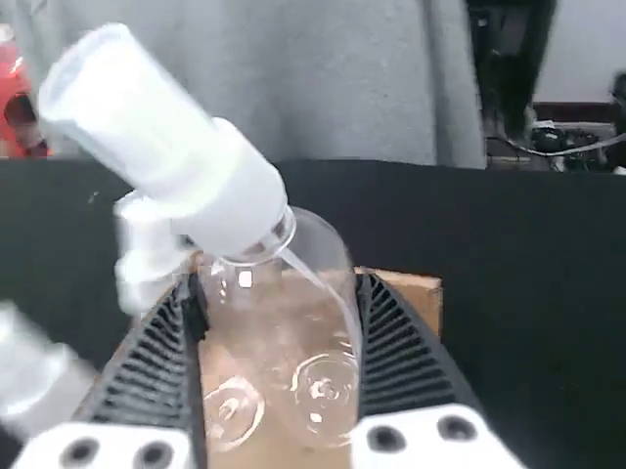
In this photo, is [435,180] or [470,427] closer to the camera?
[470,427]

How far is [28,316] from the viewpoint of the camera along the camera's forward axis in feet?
1.142

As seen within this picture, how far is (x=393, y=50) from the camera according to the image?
0.434m

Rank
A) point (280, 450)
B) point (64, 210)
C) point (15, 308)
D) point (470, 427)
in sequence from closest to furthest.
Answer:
point (470, 427) → point (280, 450) → point (15, 308) → point (64, 210)

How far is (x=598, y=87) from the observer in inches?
48.43

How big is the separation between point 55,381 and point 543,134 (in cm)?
139.3

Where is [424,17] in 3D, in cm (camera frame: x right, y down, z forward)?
(11.0, -19.9, 41.9)

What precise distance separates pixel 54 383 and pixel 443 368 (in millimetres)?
118

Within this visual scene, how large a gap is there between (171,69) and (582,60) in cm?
117.7

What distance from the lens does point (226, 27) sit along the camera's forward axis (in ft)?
1.473

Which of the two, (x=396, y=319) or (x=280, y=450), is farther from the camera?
(x=280, y=450)

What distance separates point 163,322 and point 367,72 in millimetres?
396

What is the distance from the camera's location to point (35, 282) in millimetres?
376

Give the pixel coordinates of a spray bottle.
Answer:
(294, 362)

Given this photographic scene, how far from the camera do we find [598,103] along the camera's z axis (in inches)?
48.49

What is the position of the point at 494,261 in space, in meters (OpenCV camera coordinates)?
(0.124, 0.021, 0.296)

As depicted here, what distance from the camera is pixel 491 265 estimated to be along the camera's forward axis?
29.4cm

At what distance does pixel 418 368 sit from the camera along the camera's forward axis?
0.097 m
